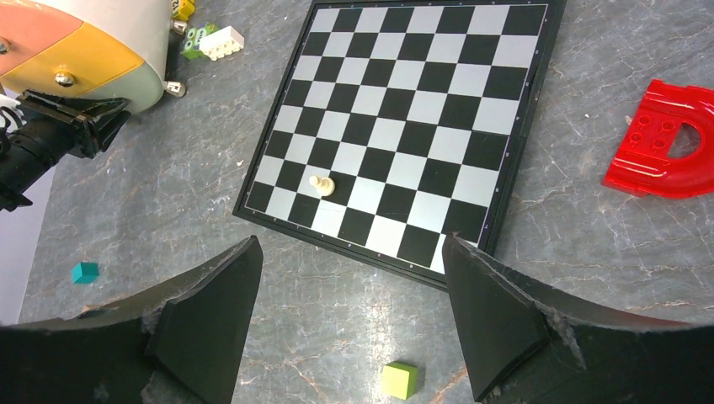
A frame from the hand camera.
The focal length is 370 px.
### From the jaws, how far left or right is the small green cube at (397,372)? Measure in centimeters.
4.0 right

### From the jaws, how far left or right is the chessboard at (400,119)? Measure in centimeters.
5.0 right

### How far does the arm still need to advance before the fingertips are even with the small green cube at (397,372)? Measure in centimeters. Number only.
0.7

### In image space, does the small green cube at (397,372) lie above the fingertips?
no

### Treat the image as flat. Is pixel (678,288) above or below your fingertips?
below

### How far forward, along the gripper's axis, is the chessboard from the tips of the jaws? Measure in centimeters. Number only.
23.8

